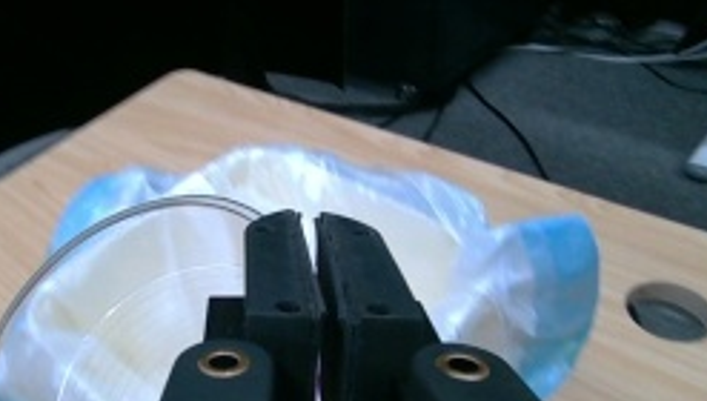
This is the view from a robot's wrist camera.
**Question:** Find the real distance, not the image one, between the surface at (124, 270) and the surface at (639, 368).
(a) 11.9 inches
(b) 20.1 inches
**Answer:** a

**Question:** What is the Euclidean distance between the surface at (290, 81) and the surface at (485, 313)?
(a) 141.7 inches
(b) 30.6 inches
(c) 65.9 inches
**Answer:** c

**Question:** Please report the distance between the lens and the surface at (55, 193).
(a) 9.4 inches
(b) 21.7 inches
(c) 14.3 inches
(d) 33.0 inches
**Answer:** b

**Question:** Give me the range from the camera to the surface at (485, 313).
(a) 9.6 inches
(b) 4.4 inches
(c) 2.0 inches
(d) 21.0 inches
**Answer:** a

